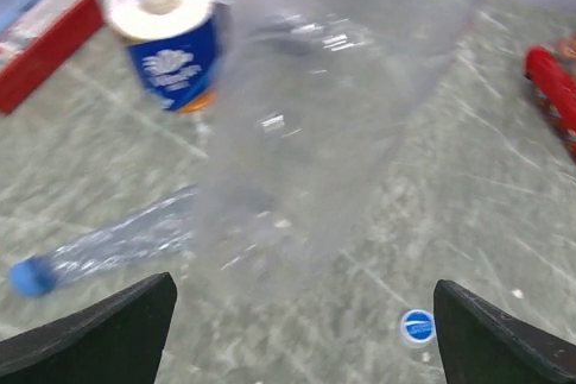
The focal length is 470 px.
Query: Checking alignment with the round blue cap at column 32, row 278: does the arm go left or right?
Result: left
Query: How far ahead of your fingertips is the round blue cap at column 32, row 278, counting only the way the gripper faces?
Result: 13.7 centimetres
